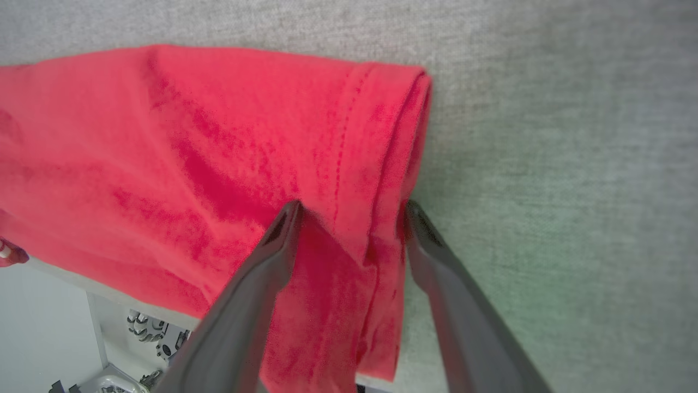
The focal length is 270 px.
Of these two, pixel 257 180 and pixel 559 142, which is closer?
pixel 559 142

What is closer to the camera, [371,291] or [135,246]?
[371,291]

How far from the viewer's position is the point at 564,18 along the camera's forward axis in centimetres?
6.4

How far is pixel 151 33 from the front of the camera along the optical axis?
105 mm

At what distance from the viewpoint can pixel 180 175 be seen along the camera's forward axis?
109 millimetres

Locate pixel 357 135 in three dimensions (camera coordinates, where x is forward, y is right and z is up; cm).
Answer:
(8.1, 0.3, 1.8)

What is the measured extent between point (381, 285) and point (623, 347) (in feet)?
0.254

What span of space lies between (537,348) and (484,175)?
6.3 cm

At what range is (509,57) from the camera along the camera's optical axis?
0.070 meters

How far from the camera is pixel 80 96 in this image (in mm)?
121

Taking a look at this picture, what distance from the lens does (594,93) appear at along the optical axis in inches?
2.58

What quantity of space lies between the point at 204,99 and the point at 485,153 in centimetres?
10.1

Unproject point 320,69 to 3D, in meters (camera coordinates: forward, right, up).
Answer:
(0.083, -0.008, 0.039)

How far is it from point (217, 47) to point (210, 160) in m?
0.043

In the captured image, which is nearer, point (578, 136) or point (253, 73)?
point (578, 136)

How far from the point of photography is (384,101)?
0.077 metres

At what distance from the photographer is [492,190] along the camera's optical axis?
8.0 centimetres
